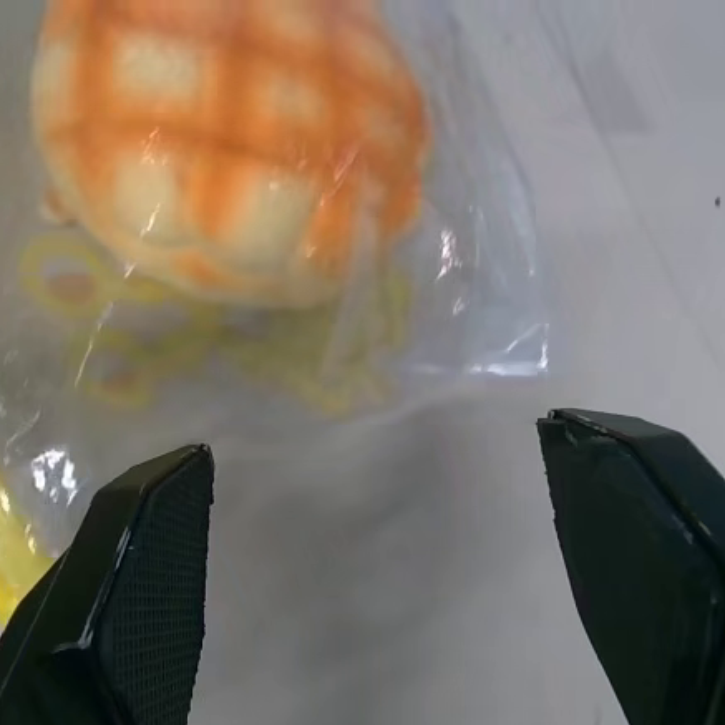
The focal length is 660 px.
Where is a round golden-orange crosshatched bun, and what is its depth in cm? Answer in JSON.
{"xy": [234, 141], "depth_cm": 10.7}
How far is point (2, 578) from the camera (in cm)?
10.9
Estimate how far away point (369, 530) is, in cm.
14.0
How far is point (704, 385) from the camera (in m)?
0.205
